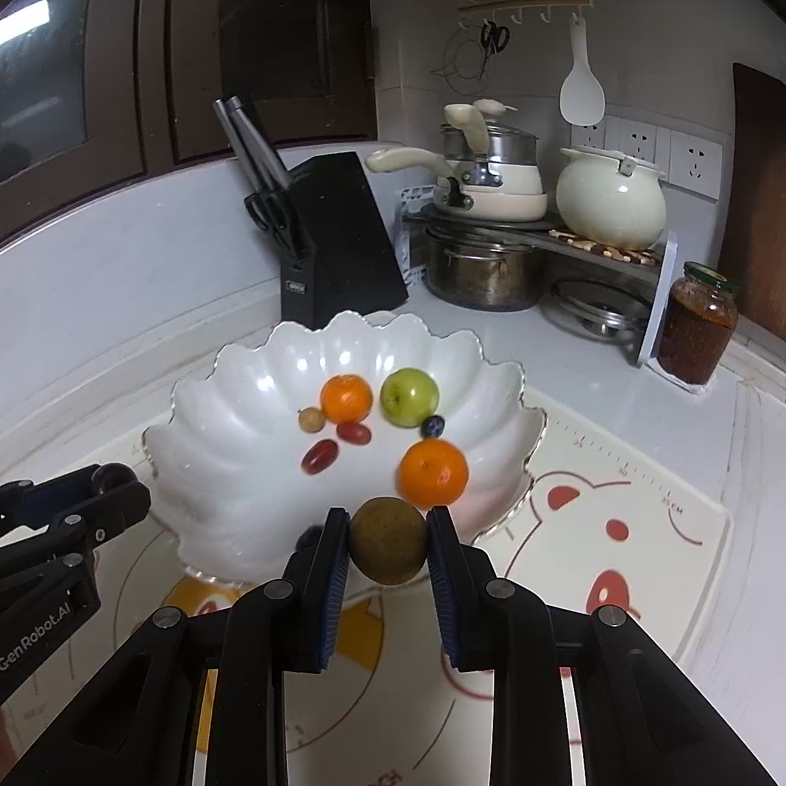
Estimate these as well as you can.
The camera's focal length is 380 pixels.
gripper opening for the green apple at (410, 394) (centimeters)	4.9
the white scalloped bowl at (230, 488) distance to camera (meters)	0.272
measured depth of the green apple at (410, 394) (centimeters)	29.8
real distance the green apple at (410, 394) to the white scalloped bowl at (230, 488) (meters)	0.160
